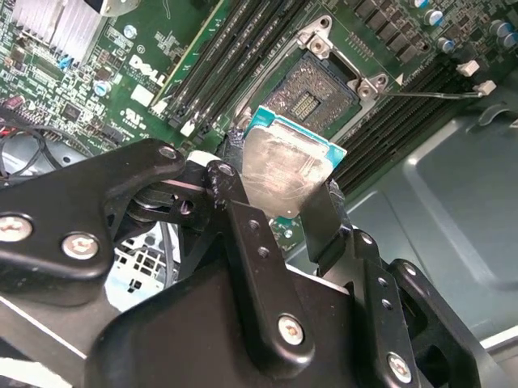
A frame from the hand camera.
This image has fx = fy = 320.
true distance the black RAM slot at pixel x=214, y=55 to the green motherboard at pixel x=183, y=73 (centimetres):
2.5
